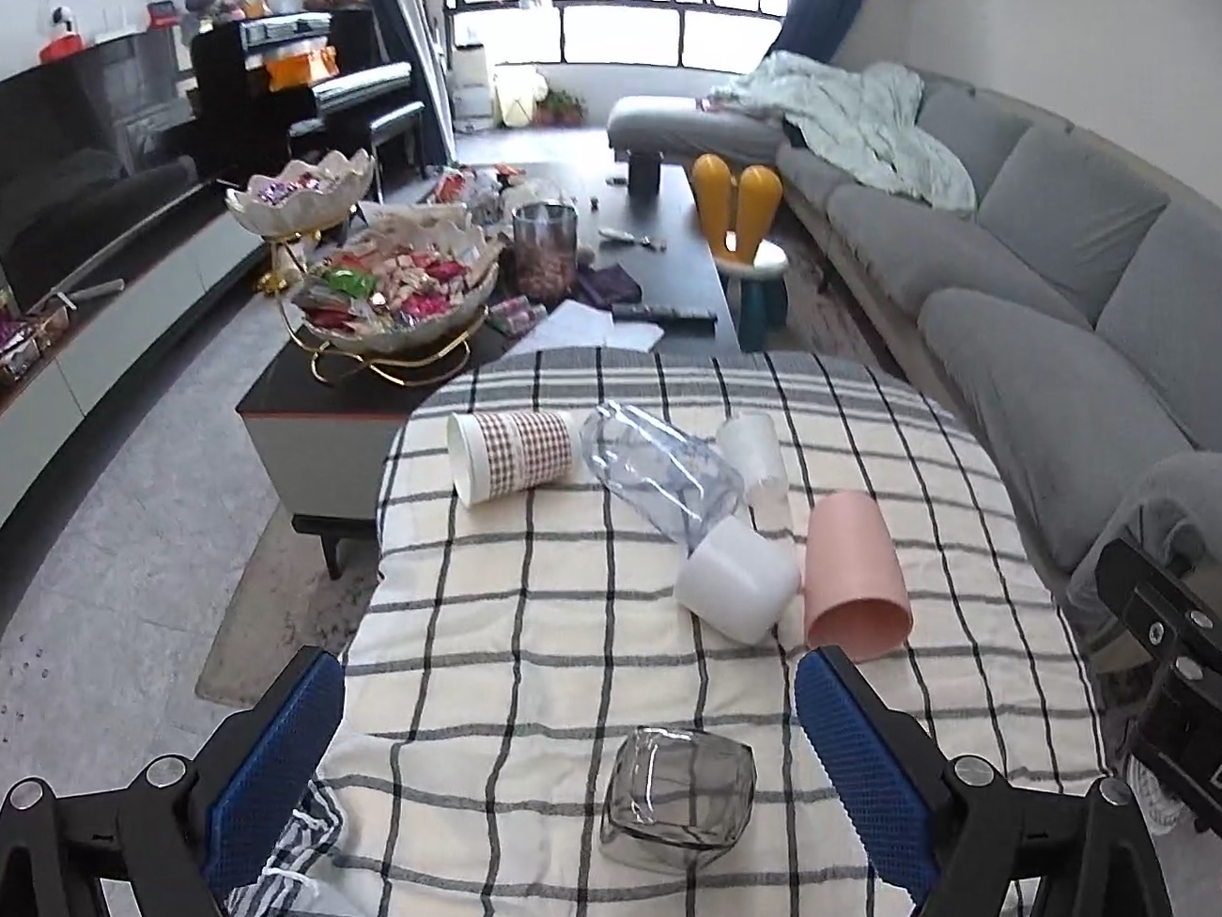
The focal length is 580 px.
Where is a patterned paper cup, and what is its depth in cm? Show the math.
Position in the image: (511, 456)
Endpoints: (511, 410), (518, 492)
Size in the image = √((518 - 511)² + (492 - 410)²) = 82 px
Real size ≈ 6.2 cm
Distance from the camera = focal length · real size / size in the image = 580 · 6.2 / 82 = 43.9 cm
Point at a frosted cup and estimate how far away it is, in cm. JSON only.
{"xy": [755, 451], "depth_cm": 44.2}
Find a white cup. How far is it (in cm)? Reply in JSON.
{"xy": [741, 582], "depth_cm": 33.9}
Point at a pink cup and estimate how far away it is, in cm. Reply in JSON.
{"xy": [854, 578], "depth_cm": 32.4}
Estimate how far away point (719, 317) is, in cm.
84.1
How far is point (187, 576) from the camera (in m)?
1.00
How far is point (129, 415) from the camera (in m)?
1.39
